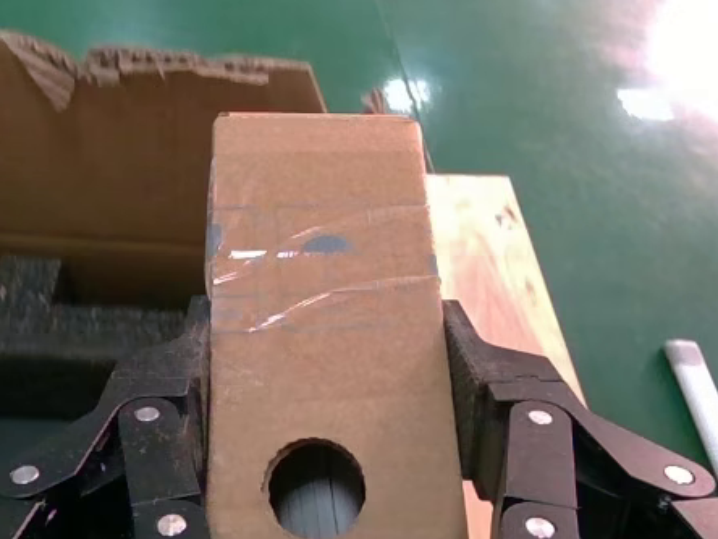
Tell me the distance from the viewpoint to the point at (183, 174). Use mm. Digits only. 435
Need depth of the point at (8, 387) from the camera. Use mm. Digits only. 427
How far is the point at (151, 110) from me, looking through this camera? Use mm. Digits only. 394
